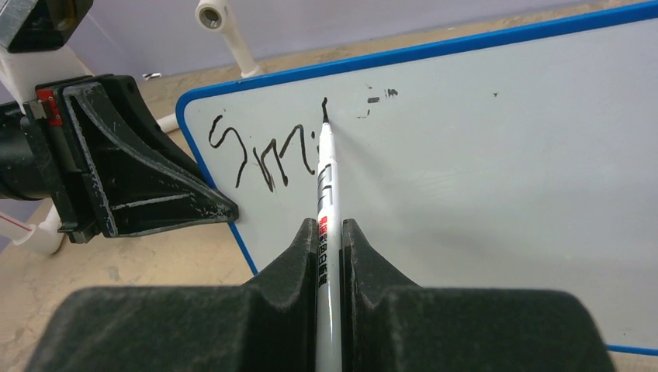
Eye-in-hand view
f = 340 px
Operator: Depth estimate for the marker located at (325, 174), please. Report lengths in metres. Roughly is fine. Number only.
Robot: 0.16
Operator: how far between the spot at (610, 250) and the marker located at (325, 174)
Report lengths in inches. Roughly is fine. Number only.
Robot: 6
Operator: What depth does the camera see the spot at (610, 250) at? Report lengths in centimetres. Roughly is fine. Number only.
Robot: 18
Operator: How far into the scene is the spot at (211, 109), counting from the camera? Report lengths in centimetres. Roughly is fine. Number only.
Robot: 21
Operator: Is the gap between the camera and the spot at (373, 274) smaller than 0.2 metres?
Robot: Yes.
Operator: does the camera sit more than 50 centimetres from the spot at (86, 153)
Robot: No.
